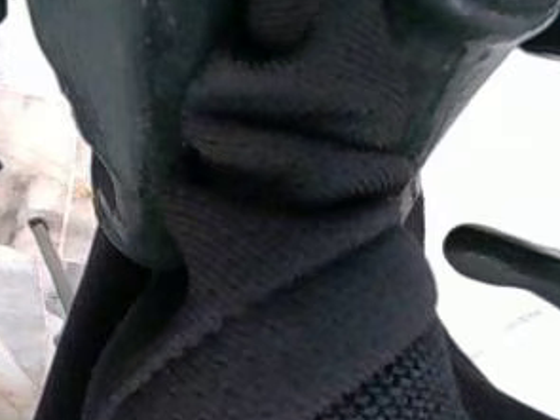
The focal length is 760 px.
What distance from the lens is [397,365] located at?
65 millimetres

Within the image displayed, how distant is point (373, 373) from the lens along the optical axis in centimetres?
6.4

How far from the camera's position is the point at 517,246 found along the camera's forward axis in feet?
0.762

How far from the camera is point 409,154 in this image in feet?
0.217

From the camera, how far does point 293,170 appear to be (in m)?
0.063
